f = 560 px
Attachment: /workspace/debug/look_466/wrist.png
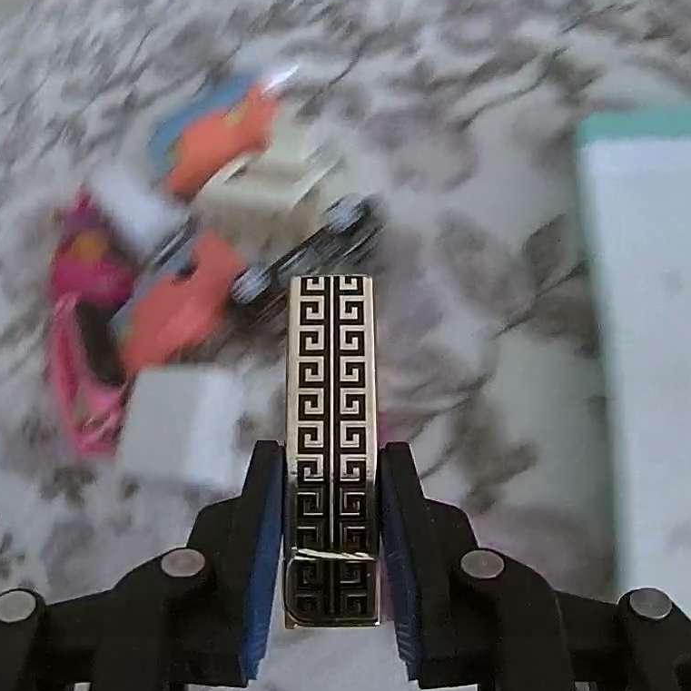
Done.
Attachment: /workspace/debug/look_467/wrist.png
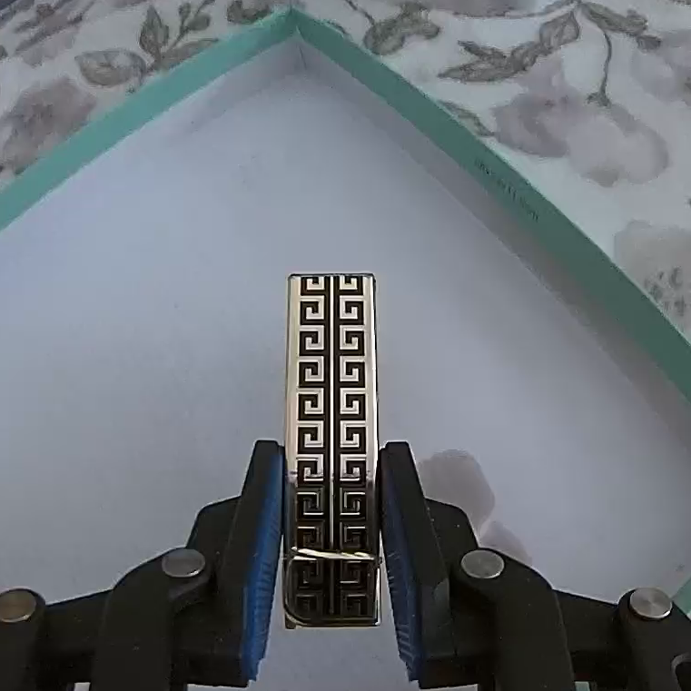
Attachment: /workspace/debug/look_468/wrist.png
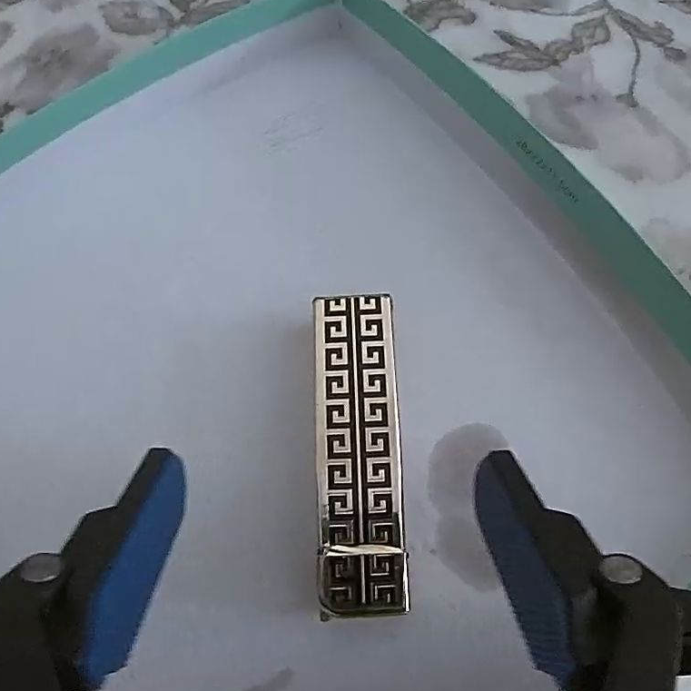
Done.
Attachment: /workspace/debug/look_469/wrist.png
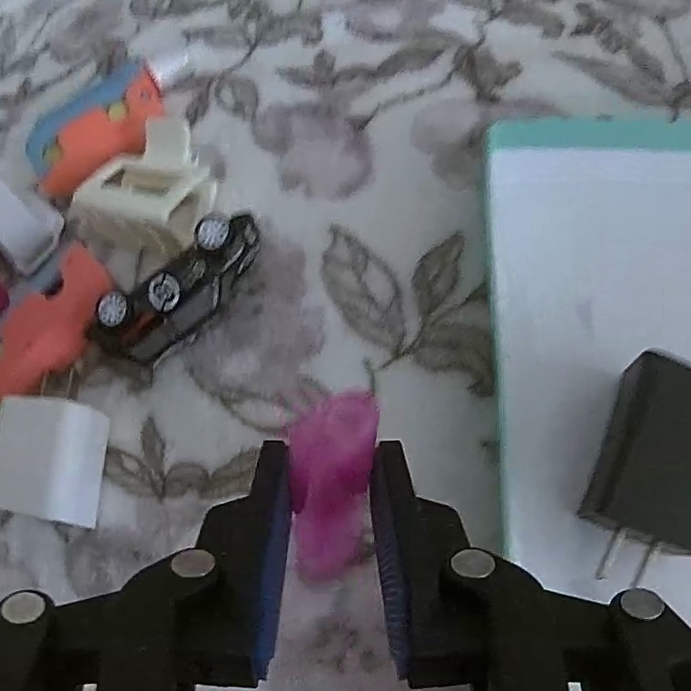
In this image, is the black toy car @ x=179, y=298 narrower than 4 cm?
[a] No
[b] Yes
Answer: b
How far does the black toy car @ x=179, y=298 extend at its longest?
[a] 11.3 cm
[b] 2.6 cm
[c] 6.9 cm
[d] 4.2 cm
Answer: c
